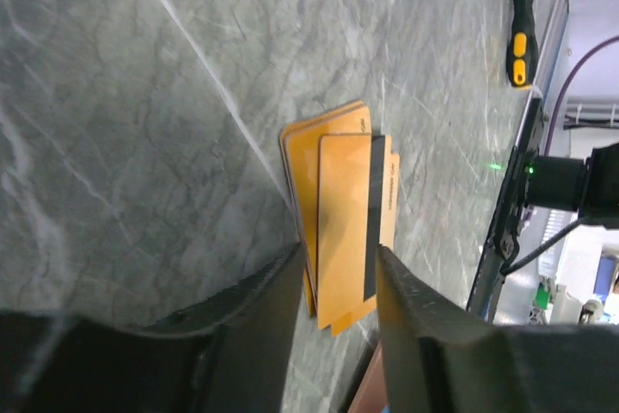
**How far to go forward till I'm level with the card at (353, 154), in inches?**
1.7 inches

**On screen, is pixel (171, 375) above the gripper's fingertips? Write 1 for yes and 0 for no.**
0

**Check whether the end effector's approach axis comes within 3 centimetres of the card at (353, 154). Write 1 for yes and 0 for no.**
1

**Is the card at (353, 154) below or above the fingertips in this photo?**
above

